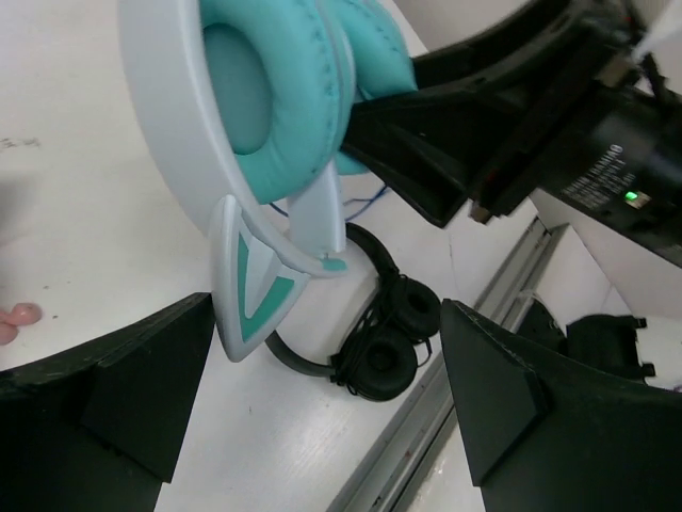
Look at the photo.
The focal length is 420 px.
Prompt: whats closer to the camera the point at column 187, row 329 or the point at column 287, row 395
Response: the point at column 187, row 329

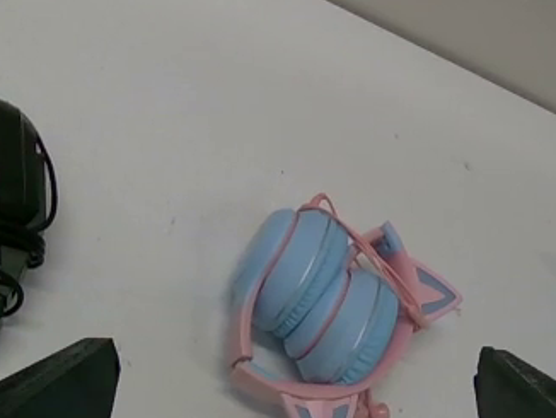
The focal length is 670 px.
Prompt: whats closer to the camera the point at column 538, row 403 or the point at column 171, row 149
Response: the point at column 538, row 403

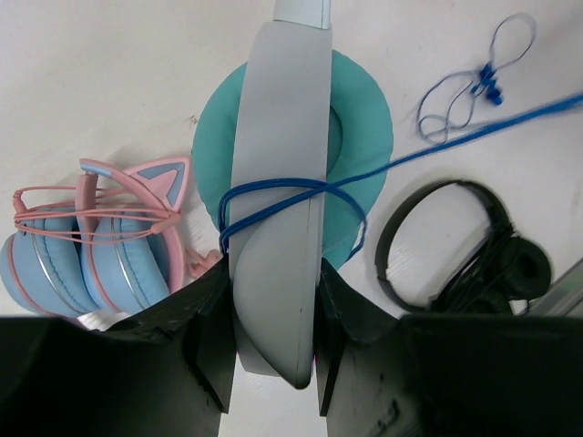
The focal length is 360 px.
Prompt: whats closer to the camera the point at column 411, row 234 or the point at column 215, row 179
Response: the point at column 215, row 179

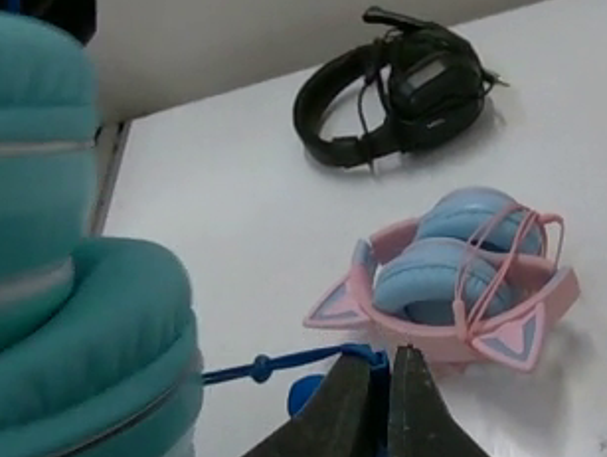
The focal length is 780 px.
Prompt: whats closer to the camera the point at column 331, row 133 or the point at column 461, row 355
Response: the point at column 461, row 355

